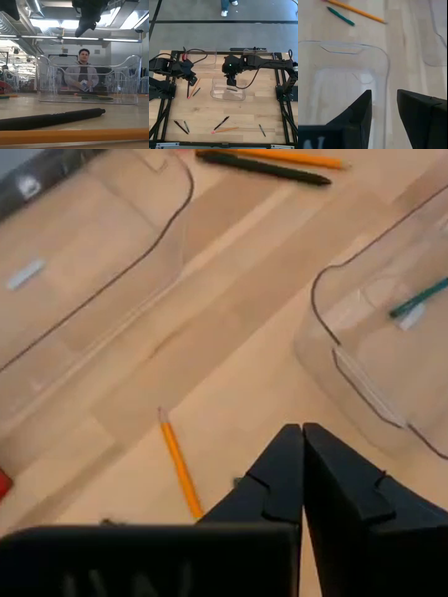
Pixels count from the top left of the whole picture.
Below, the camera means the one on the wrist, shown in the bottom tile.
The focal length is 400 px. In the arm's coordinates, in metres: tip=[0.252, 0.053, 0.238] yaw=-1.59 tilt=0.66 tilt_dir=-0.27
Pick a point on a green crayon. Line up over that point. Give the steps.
Green crayon: pixel (422, 296)
Spot straight below the gripper: (220, 482)
Offset right in the picture: about 0.203 m
Offset up in the picture: about 0.186 m
Picture right, in the arm's axes = (cos(yaw), sin(yaw)) = (cos(-1.59), sin(-1.59)) = (-0.019, -1.000)
Picture up, in the arm's axes = (-sin(yaw), cos(yaw)) = (1.000, -0.019)
Move = offset right * picture right + offset up * picture up = 0.203 * (-0.019, -1.000) + 0.186 * (1.000, -0.019) = (0.182, -0.207) m
Target = tip + move = (0.252, 0.053) + (0.182, -0.207) = (0.434, -0.154) m
Distance to move = sqrt(0.182^2 + (-0.207)^2) = 0.276 m
Lined up to begin with (within 0.02 m)? 0.276 >= 0.02, so no
